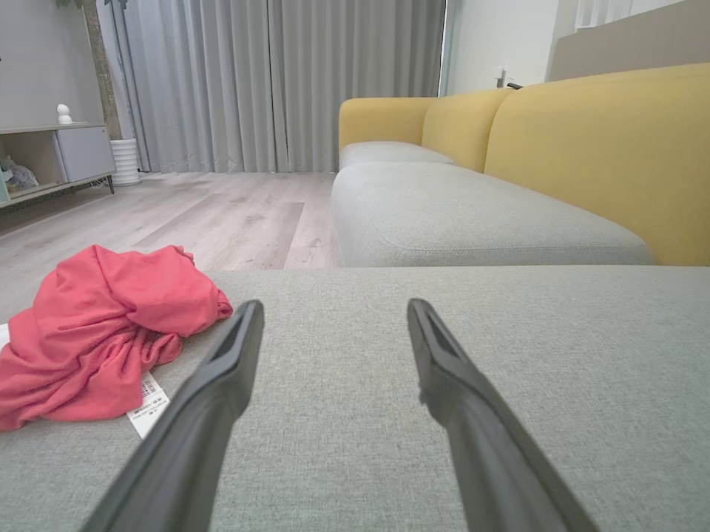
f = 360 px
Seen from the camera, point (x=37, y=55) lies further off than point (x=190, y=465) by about 223.5 centimeters.
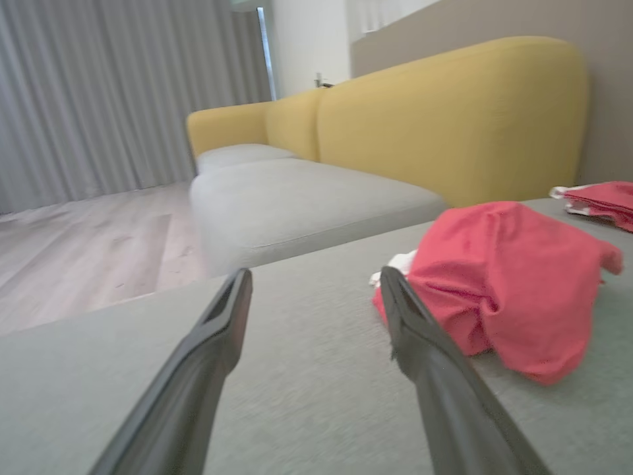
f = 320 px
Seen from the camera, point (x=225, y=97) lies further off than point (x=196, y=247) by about 186.2 centimeters.
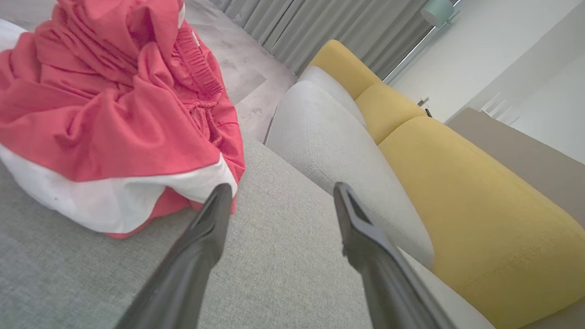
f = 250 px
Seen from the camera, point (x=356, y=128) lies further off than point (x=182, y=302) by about 115.5 centimeters.
